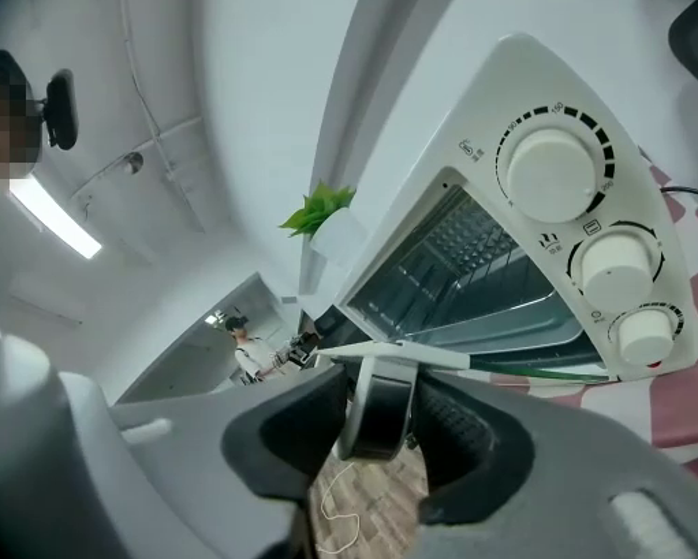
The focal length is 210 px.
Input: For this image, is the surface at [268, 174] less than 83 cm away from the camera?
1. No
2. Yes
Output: 1. No
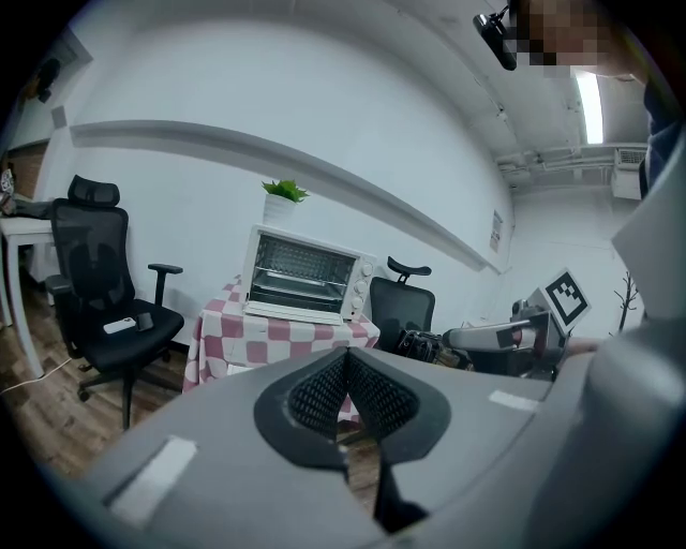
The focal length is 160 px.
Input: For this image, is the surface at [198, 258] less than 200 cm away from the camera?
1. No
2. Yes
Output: 2. Yes
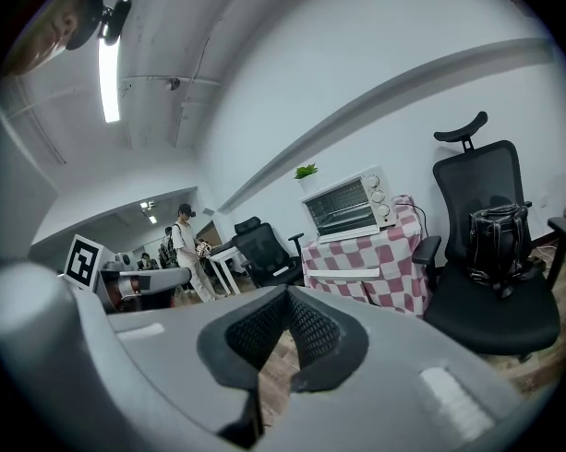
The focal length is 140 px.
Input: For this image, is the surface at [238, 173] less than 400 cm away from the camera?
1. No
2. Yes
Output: 2. Yes
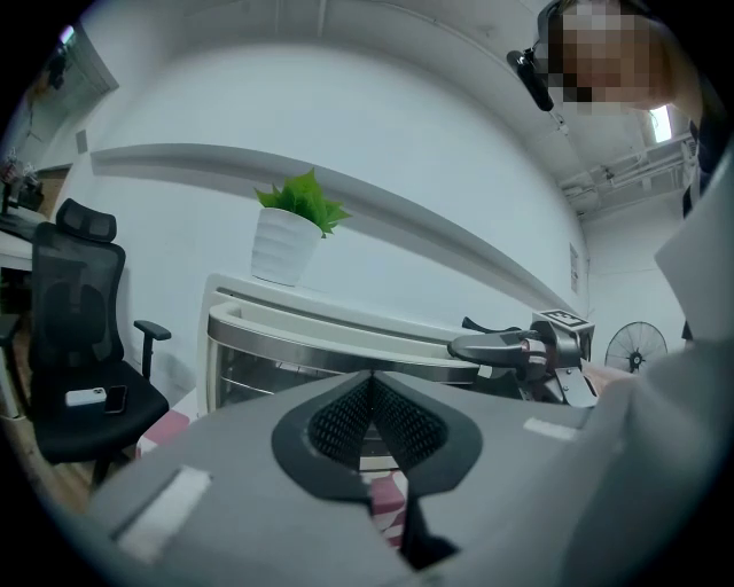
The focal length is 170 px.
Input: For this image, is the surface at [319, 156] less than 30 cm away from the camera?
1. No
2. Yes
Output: 1. No
